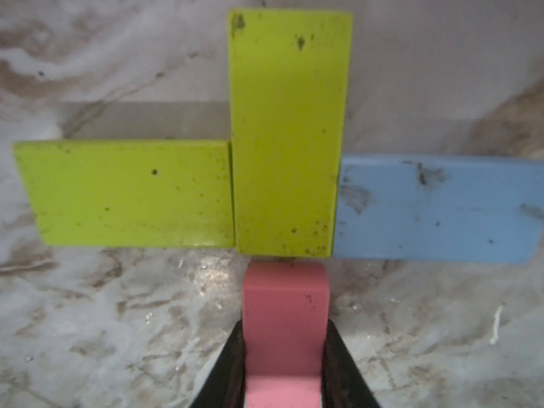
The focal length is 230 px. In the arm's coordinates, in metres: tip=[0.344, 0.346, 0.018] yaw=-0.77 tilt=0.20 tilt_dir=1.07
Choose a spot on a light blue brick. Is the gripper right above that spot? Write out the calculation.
Light blue brick: at (443, 208)
Spot straight below the gripper: (286, 332)
Offset right in the image ≈ 0.044 m
Offset up in the image ≈ 0.055 m
Image right, in the arm's axes = (cos(yaw), sin(yaw)) = (cos(-0.77), sin(-0.77)) = (0.718, -0.696)
Image up, in the arm's axes = (-sin(yaw), cos(yaw)) = (0.696, 0.718)
Move = offset right * image right + offset up * image up = 0.044 * (0.718, -0.696) + 0.055 * (0.696, 0.718) = (0.070, 0.009) m
Target = tip + move = (0.344, 0.346) + (0.070, 0.009) = (0.414, 0.355) m
Length of the move = sqrt(0.070^2 + 0.009^2) = 0.071 m
Lined up (within 0.02 m)? 0.071 >= 0.02, so no
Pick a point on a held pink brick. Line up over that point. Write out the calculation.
Held pink brick: at (285, 311)
Spot straight below the gripper: (286, 332)
Offset right in the image ≈ 0.000 m
Offset up in the image ≈ 0.023 m
Image right, in the arm's axes = (cos(yaw), sin(yaw)) = (cos(-0.77), sin(-0.77)) = (0.718, -0.696)
Image up, in the arm's axes = (-sin(yaw), cos(yaw)) = (0.696, 0.718)
Move = offset right * image right + offset up * image up = 0.000 * (0.718, -0.696) + 0.023 * (0.696, 0.718) = (0.016, 0.017) m
Target = tip + move = (0.344, 0.346) + (0.016, 0.017) = (0.360, 0.363) m
Length of the move = sqrt(0.016^2 + 0.017^2) = 0.023 m
Lined up before moving (within 0.02 m)? 0.023 >= 0.02, so no
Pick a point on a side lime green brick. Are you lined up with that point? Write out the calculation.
Side lime green brick: at (129, 194)
Spot straight below the gripper: (286, 332)
Offset right in the image ≈ -0.045 m
Offset up in the image ≈ 0.058 m
Image right, in the arm's axes = (cos(yaw), sin(yaw)) = (cos(-0.77), sin(-0.77)) = (0.718, -0.696)
Image up, in the arm's axes = (-sin(yaw), cos(yaw)) = (0.696, 0.718)
Move = offset right * image right + offset up * image up = -0.045 * (0.718, -0.696) + 0.058 * (0.696, 0.718) = (0.008, 0.073) m
Target = tip + move = (0.344, 0.346) + (0.008, 0.073) = (0.352, 0.419) m
Length of the move = sqrt(0.008^2 + 0.073^2) = 0.073 m
Lined up (within 0.02 m)? 0.073 >= 0.02, so no
